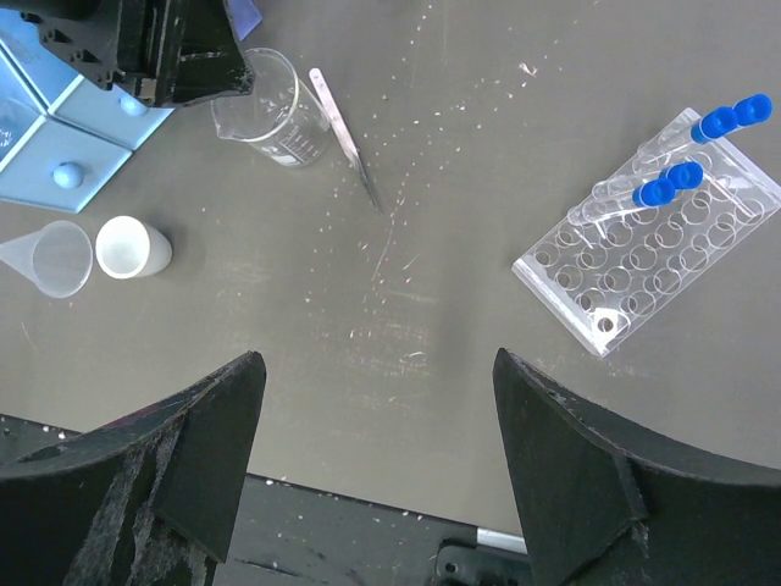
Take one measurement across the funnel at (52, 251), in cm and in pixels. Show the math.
Physical size ≈ 6.2 cm
Edges: (29, 280), (74, 224)
Apparent size = √((74 - 29)² + (280 - 224)²) = 72 px
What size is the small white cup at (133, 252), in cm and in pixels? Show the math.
Physical size ≈ 4.3 cm
Edges: (133, 217), (133, 277)
Apparent size = 277 - 217 = 60 px
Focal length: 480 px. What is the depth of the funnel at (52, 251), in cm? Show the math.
Depth = focal length · physical size / apparent size = 480 · 6.2 / 72 = 41.3 cm
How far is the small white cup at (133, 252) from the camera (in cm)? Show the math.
Depth = focal length · physical size / apparent size = 480 · 4.3 / 60 = 34.4 cm
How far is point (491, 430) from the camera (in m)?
0.32
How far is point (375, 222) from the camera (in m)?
0.34
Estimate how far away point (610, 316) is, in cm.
27.7
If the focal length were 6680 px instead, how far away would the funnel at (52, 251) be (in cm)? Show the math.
Depth = focal length · physical size / apparent size = 6680 · 6.2 / 72 = 575.2 cm
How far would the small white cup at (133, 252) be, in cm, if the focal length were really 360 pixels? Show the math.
Depth = focal length · physical size / apparent size = 360 · 4.3 / 60 = 25.8 cm
